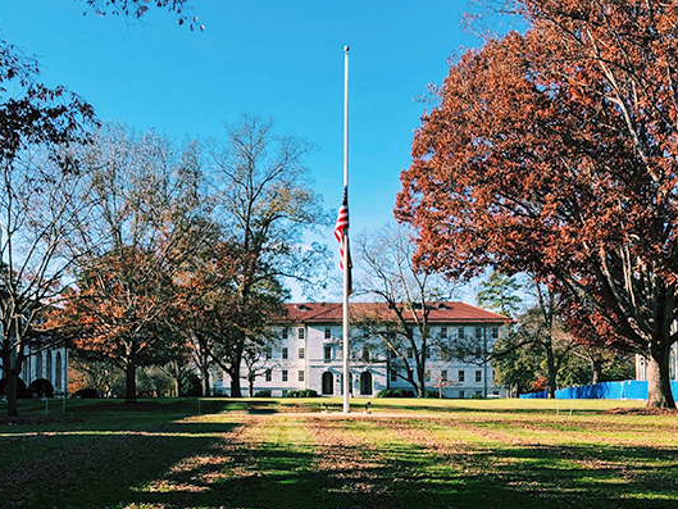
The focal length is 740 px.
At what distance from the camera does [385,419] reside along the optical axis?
20.8 meters

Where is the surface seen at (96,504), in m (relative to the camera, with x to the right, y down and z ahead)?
(-2.56, 2.64, 7.83)

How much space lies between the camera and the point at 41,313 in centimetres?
2360

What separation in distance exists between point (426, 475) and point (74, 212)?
15.8 meters

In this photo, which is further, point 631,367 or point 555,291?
point 631,367

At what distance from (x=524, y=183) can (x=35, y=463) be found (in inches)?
627

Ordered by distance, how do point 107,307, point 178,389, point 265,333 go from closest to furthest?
point 107,307
point 265,333
point 178,389

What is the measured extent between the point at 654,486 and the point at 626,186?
45.3 feet

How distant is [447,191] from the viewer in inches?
960

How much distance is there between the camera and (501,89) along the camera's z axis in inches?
870

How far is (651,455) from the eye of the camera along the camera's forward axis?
1224cm

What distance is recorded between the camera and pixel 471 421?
20.8 m

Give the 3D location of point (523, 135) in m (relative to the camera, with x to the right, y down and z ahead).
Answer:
(5.44, -3.52, 22.00)

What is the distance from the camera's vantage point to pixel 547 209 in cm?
2126

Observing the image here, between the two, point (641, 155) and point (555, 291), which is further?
point (555, 291)

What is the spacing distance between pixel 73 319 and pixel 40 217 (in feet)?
22.6

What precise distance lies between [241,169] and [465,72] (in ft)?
60.3

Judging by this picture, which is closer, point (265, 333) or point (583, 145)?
point (583, 145)

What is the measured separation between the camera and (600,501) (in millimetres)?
8069

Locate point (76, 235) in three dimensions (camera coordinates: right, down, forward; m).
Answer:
(-9.19, -0.67, 25.91)

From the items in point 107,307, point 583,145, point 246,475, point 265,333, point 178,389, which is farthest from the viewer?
point 178,389

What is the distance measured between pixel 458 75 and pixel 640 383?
2791cm

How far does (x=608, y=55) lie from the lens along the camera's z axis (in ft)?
59.0
